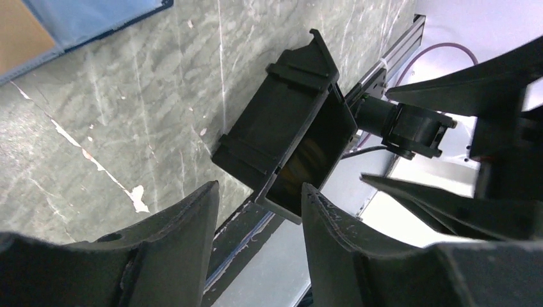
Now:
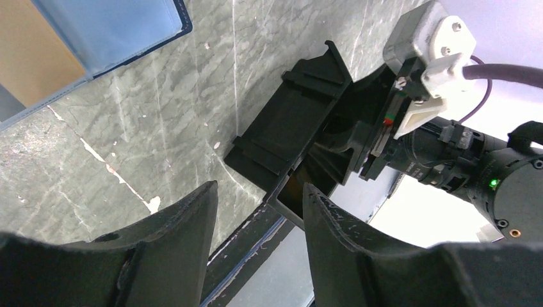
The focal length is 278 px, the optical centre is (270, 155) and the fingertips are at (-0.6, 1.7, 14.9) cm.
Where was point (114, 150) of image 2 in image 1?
[91, 134]
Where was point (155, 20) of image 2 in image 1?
out of view
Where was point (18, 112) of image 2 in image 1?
out of view
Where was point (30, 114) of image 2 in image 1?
out of view
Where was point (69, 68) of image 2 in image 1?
[36, 39]
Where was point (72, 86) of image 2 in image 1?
[39, 59]
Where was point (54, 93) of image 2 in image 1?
[19, 65]
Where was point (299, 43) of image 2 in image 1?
[288, 26]
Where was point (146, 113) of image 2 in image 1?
[126, 95]
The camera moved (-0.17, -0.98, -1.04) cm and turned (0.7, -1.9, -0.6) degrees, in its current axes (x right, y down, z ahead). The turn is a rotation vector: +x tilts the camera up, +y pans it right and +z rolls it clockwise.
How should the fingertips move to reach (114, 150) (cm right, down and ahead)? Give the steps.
In image 1: (91, 134)
Lens distortion: small
With the camera's turn undone = (91, 134) rotated by (-0.7, 1.9, 0.6) degrees = (104, 136)
Parallax in y = 136 − 150 = -14 px
Pixels from centre = 136 − 155 = -19 px
Depth = (focal length × move down − pixels from centre × move ahead) / parallax = (278 × (-0.98) − (-19) × (-1.04)) / (-14) = (-272.44 − 19.76) / (-14) = -292.2 / (-14) = 20.9 cm
Right of the camera ≈ -11.9 cm
Down from the camera ≈ -0.4 cm
Offset = (right, down, depth) − fingertips = (-11.9, -0.4, 20.9) − (-0.6, 1.7, 14.9) = (-11.3, -2.1, 6.0) cm
Would closing now pinch that exact spot? no
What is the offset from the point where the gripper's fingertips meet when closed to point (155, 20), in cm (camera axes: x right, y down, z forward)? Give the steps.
In image 1: out of view, so can't triangulate
Depth by eye ≈ 17.6 cm
Right of the camera = (x − centre x) × depth / focal length = (155 − 270) × 17.6 / 278 = -7.3 cm
Down from the camera = (y − centre y) × depth / focal length = (20 − 155) × 17.6 / 278 = -8.5 cm
Offset = (right, down, depth) − fingertips = (-7.3, -8.5, 17.6) − (-0.6, 1.7, 14.9) = (-6.7, -10.2, 2.7) cm
Would closing now pinch that exact spot? no
